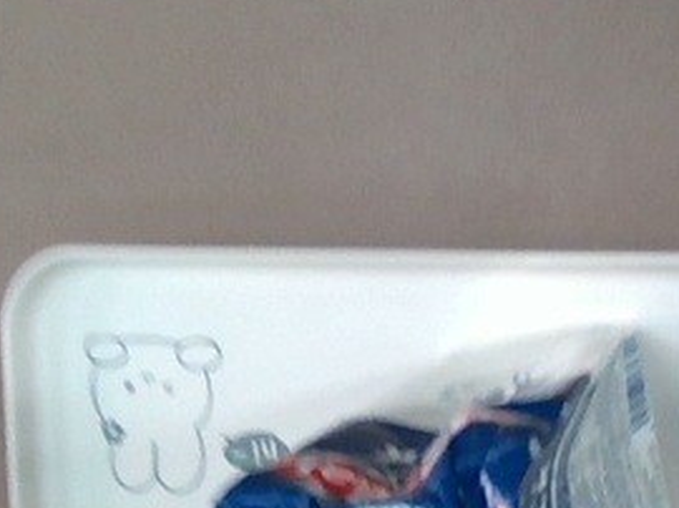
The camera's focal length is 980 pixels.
Work out how far point 634,282 is from the camera's viewpoint. No need to be exact. Write numbers in words.
=> three hundred twenty-eight millimetres
Would point 245,3 be more than 730 millimetres from the camera in this shot? Return a boolean.
=> false
How far into the scene is point 667,398, counting from the camera? No need to be exact. Write numbers in words.
=> three hundred twenty-three millimetres
What depth would a depth sensor at the camera report for point 665,378? No need to be exact. Write numbers in words.
=> three hundred twenty-three millimetres
Could you estimate how far point 298,6 is from the camera? No need to be exact. Write numbers in words.
=> three hundred seventy-eight millimetres
Give me the range from the camera to point 262,71. No need to be exact. Write numbers in words.
=> three hundred eighty-four millimetres
Tell me the distance from the camera to point 559,295. No need to be exact. Write numbers in words.
=> three hundred forty millimetres
